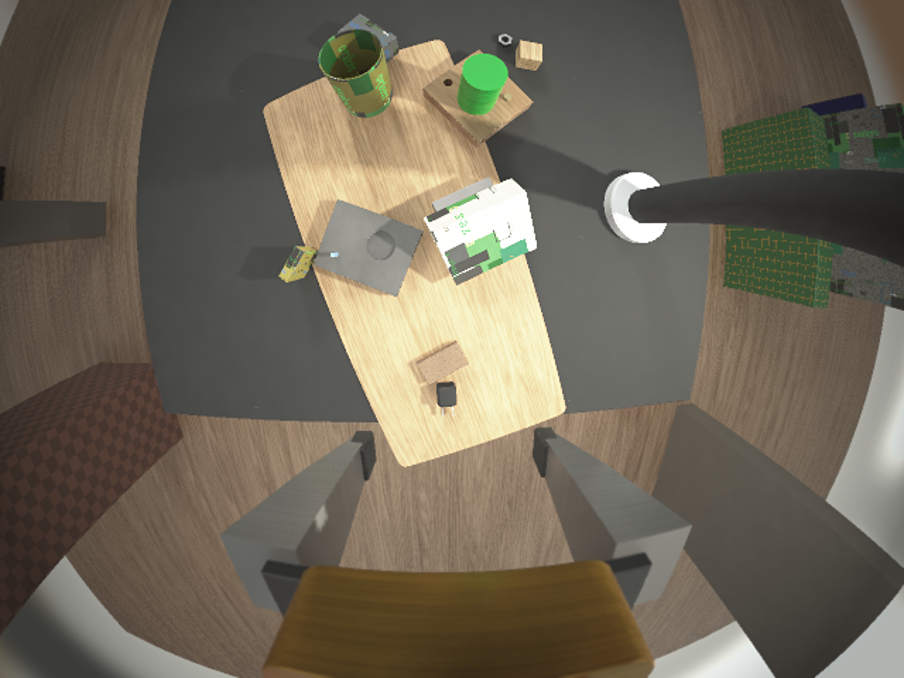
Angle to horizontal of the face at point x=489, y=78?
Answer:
0°
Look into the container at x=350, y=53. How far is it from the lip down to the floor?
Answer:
10.0 cm
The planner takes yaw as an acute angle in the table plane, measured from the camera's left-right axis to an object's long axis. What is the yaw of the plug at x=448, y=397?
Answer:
87°
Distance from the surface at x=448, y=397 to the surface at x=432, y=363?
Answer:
4.5 cm
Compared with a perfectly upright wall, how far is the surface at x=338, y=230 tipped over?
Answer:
90°
